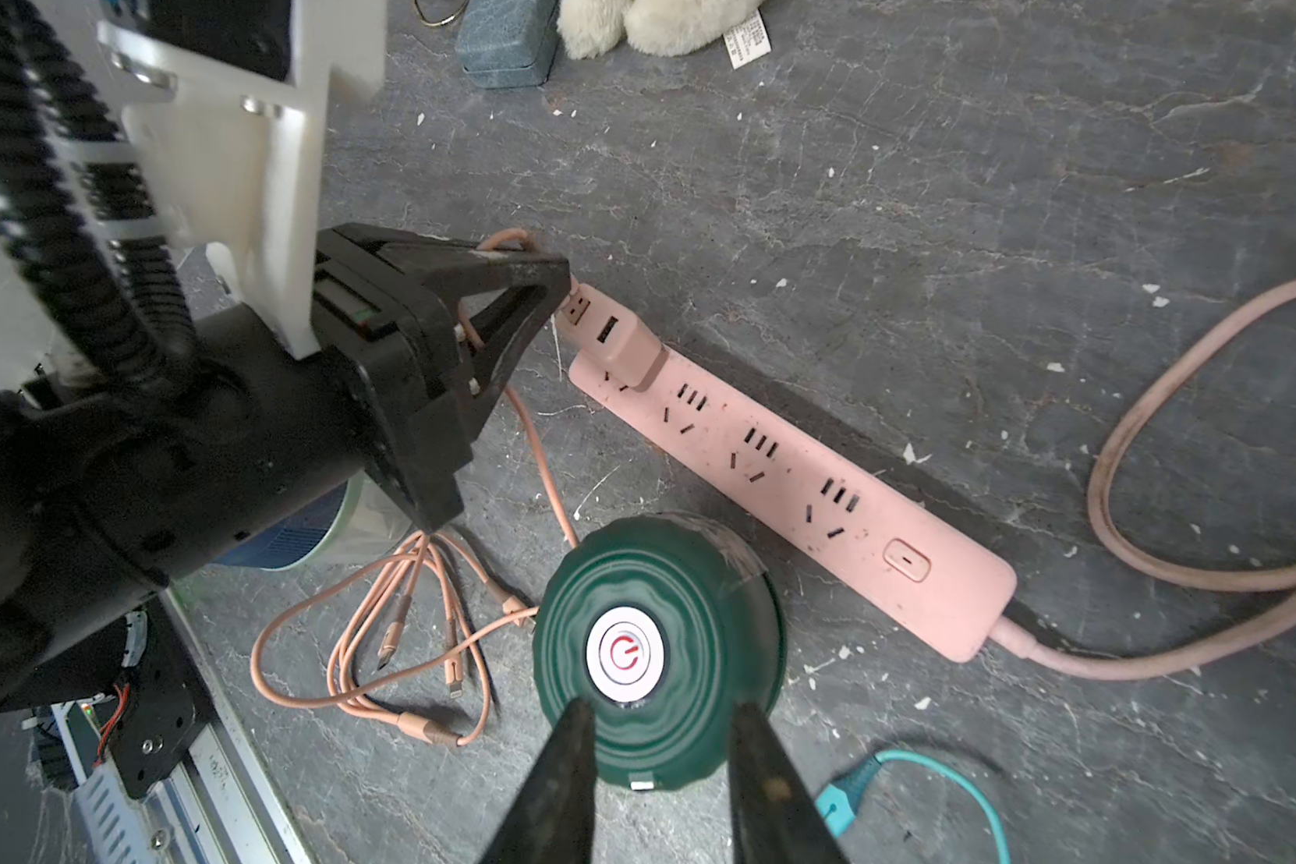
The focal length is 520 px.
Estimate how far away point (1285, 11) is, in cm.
25.6
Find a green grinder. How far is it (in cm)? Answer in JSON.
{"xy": [660, 618], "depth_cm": 16.3}
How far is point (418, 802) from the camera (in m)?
0.289
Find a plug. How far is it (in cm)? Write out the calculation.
Location: (598, 322)
Edge pixels: (593, 360), (632, 312)
Size in pixels = sqrt((632 - 593)**2 + (360 - 312)**2) = 62 px
Actual size ~ 2.7 cm
Depth = focal length * actual size / size in pixels = 520 * 2.7 / 62 = 22.6 cm
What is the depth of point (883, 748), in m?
0.233
